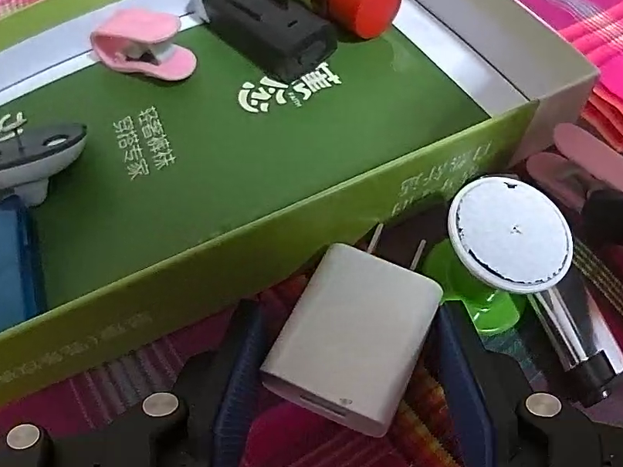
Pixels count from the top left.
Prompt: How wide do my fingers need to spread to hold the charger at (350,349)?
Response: 3.2 cm

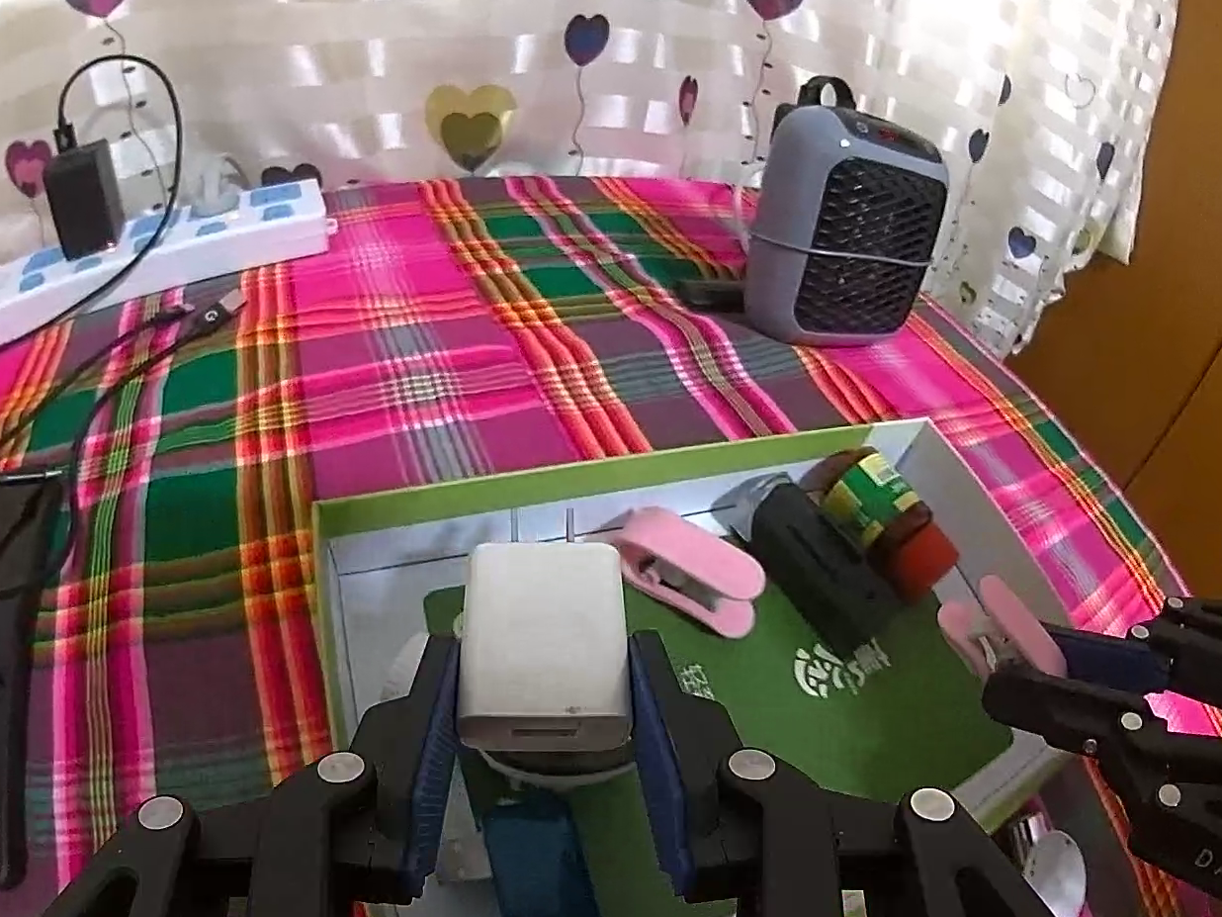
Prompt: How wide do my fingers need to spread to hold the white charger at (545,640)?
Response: 3.1 cm

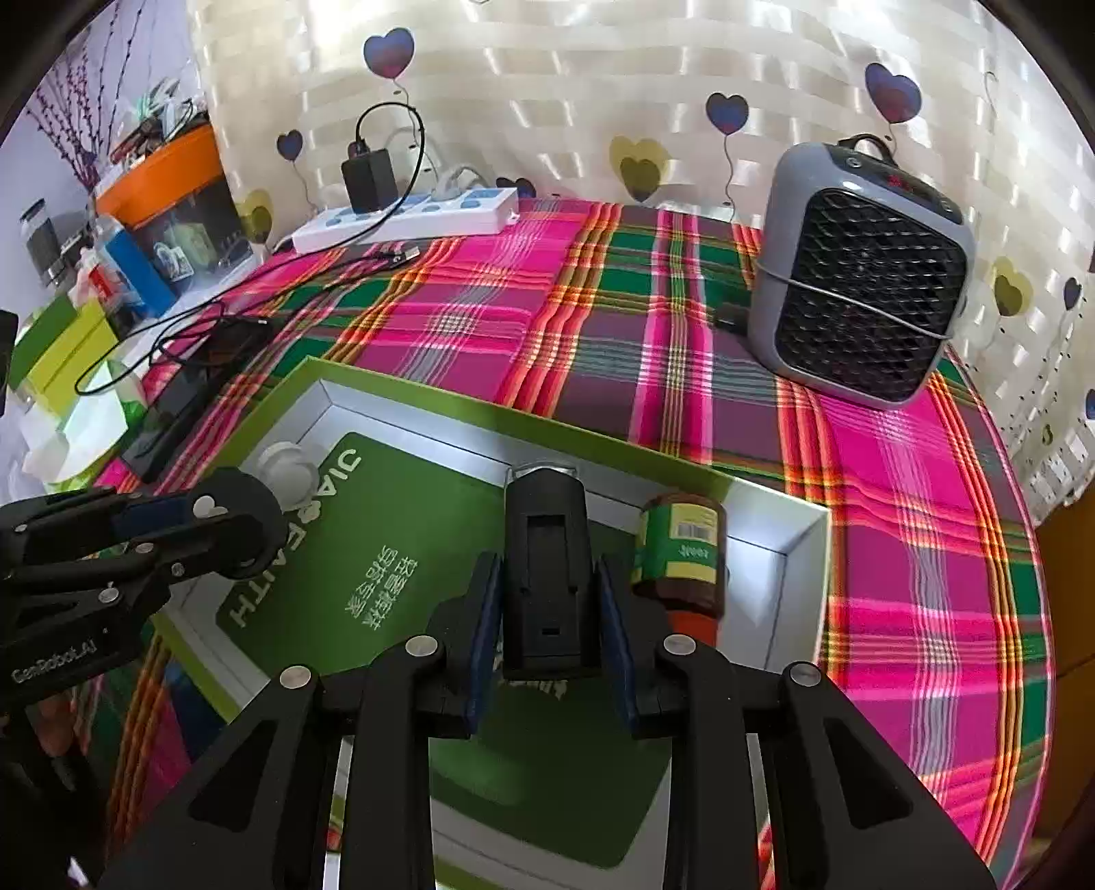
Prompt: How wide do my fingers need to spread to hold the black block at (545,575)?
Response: 2.5 cm

